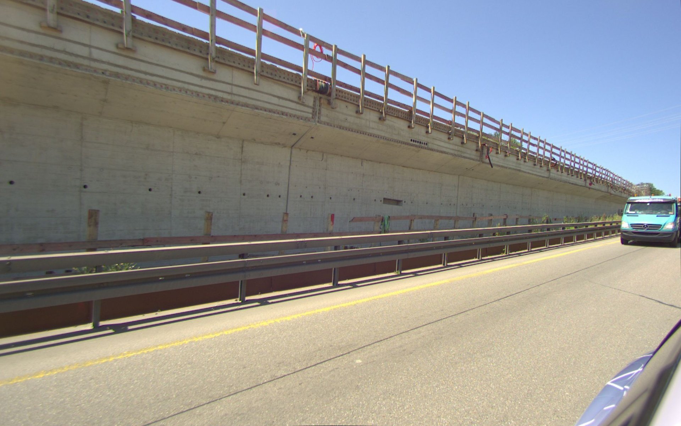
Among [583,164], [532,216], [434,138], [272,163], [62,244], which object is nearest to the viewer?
[62,244]

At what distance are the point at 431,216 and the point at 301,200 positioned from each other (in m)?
4.96

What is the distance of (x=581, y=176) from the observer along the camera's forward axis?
93.6 feet

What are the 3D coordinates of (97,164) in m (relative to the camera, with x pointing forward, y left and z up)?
(7.35, 4.97, 0.89)

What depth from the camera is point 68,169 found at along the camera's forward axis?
23.0 feet

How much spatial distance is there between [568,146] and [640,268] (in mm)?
18944

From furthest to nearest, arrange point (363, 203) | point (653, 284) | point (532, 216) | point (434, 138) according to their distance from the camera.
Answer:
point (532, 216)
point (434, 138)
point (363, 203)
point (653, 284)

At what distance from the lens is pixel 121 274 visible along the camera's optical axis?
19.0ft

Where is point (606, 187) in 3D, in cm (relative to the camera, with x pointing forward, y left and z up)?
(3527, -2709, 206)

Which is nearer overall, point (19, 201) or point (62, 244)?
point (62, 244)

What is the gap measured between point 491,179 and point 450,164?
5.34 metres

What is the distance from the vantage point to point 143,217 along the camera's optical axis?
315 inches

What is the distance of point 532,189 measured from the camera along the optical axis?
935 inches

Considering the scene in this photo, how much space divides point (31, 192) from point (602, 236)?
26.1m

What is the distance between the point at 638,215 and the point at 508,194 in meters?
6.23

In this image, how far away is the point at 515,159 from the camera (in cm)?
1913

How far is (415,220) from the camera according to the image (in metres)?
14.8

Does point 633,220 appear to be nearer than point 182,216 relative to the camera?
No

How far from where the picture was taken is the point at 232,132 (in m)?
9.13

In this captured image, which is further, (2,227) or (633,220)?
(633,220)

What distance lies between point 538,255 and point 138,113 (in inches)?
482

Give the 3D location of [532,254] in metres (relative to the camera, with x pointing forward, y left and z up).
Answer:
(11.74, -6.55, -1.47)

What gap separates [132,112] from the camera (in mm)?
7532
